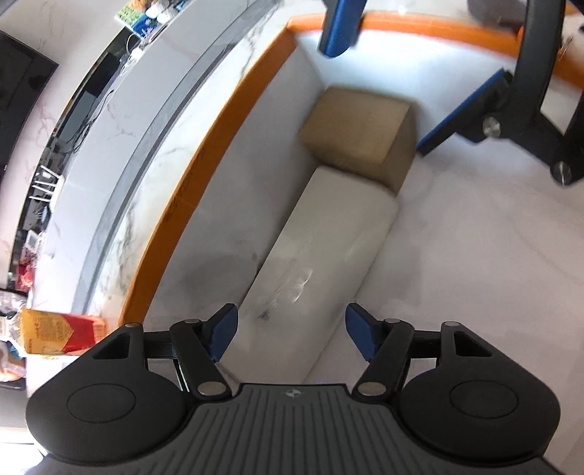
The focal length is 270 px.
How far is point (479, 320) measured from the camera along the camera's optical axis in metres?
0.144

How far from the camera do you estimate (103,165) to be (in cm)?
116.4

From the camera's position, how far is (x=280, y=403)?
54mm

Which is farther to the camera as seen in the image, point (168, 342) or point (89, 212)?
point (89, 212)

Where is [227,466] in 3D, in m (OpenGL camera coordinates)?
(-0.012, -0.040, -0.036)

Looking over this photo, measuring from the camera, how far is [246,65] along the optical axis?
12.91 inches

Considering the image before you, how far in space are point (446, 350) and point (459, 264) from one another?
0.370ft

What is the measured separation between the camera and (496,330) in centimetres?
13.6

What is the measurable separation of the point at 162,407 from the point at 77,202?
5.235 ft

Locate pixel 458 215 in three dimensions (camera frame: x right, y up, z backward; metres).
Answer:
(0.117, 0.021, -0.166)

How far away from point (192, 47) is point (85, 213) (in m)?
1.123

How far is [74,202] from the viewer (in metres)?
1.108

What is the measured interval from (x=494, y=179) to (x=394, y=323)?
5.98 inches

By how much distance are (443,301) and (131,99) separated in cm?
156.5

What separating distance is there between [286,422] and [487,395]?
1.93 inches

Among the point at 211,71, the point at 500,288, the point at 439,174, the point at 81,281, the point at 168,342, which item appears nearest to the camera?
the point at 168,342

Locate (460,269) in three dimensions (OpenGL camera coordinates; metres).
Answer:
(0.113, -0.017, -0.158)

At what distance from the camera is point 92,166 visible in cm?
111.4

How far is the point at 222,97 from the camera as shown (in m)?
0.330

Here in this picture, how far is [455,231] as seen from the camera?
0.540 ft

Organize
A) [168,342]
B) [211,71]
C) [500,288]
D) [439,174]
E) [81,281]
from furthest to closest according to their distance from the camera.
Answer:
[81,281], [211,71], [439,174], [500,288], [168,342]

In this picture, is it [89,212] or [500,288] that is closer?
[500,288]

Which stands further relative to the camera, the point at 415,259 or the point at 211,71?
the point at 211,71
